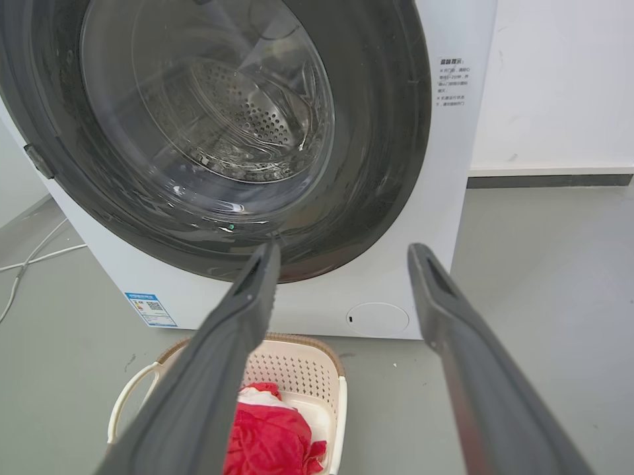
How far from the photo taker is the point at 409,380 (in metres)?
0.60

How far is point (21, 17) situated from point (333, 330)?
625 mm

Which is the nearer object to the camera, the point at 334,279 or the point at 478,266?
the point at 334,279

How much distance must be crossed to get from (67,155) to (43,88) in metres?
0.08

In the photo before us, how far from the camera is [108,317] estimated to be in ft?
2.77

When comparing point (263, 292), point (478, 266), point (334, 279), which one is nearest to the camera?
point (263, 292)

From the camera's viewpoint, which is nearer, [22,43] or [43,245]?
[22,43]

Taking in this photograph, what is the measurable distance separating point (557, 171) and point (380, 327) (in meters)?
0.83

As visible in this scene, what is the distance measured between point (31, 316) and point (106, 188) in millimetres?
693

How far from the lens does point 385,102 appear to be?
0.31 metres

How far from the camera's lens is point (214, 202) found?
1.617ft

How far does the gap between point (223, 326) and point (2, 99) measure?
0.52 metres

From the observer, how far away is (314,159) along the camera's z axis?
418 millimetres

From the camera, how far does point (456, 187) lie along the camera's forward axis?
15.77 inches

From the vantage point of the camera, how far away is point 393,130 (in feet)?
1.07

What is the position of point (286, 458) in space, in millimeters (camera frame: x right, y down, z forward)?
(-45, 322, 476)

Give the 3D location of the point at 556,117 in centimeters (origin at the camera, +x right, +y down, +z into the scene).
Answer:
(69.4, -35.1, 88.4)

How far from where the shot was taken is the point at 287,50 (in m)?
0.35

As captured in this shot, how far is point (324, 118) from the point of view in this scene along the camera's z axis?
0.38 metres

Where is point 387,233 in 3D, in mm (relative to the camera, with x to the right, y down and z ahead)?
(103, -6, 469)

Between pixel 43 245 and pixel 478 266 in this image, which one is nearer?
pixel 478 266

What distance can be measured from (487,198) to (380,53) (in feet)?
2.88

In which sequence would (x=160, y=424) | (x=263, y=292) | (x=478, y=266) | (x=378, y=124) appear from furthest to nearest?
(x=478, y=266), (x=378, y=124), (x=263, y=292), (x=160, y=424)
